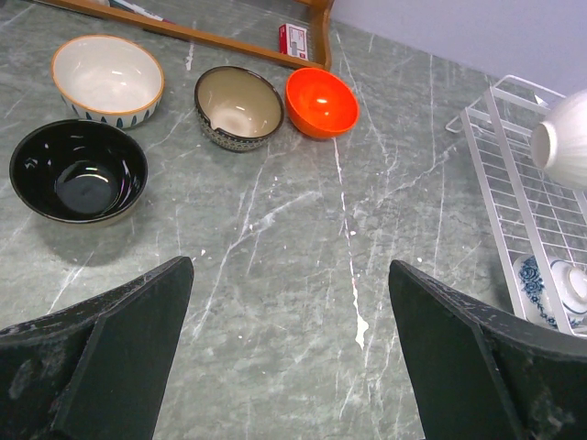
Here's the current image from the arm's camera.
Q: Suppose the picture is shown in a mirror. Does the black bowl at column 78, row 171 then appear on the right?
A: Yes.
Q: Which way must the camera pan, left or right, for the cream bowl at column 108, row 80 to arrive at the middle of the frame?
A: Left.
